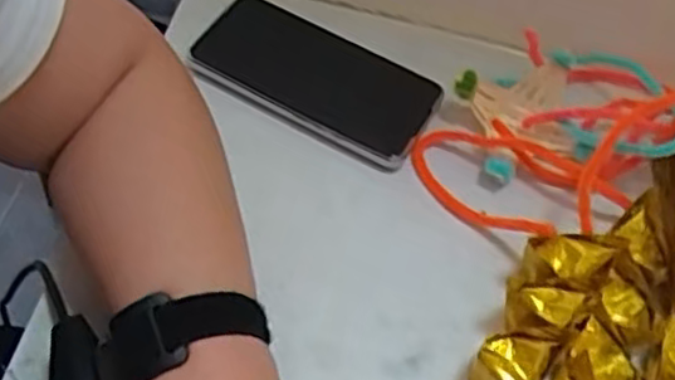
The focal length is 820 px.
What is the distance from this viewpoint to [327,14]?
1.935 ft

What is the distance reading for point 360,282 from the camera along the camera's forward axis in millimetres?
482

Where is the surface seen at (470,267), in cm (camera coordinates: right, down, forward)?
(8.0, 4.6, 48.8)

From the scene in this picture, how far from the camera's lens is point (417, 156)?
0.521 m

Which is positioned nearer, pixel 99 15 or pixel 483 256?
pixel 99 15

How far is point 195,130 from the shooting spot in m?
0.424

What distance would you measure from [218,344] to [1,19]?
6.39 inches

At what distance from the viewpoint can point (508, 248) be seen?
1.628 ft

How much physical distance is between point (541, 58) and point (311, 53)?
0.152m

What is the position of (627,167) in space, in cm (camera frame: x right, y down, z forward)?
(18.8, -1.4, 52.6)

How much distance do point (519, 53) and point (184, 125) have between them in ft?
0.868

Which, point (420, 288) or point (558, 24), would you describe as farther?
point (558, 24)

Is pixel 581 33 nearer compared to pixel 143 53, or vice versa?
pixel 143 53

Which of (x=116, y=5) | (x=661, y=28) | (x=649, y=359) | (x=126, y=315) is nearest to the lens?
(x=126, y=315)

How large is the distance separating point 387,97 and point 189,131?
16.3 centimetres

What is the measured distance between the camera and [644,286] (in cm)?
46.7

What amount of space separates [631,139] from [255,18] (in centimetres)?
25.9

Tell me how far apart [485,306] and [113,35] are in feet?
0.832

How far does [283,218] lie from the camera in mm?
497

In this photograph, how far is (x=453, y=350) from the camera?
0.459 m

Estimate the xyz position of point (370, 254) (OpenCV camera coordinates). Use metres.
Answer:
(0.020, 0.039, 0.491)

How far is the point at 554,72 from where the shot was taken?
53.4cm

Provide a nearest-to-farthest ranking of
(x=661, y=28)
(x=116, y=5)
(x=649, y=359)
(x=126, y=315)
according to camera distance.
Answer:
(x=126, y=315), (x=116, y=5), (x=649, y=359), (x=661, y=28)
